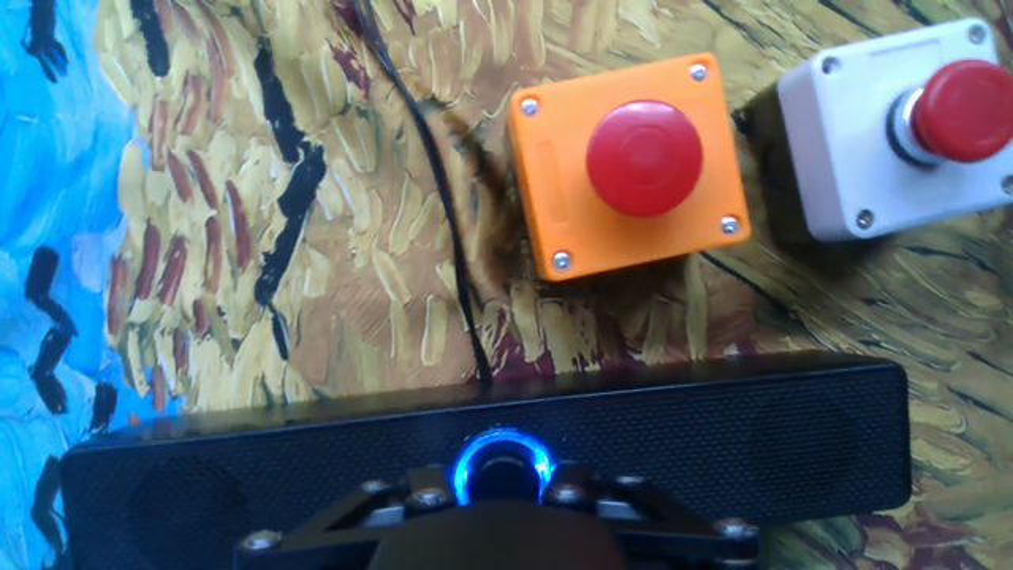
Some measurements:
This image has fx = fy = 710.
**Question:** Would you say the orange button box is wider than 0.04m?
**Answer:** Yep.

**Question:** Let me know the depth of the orange button box. Tell me briefly.
**Answer:** Maybe 0.235m.

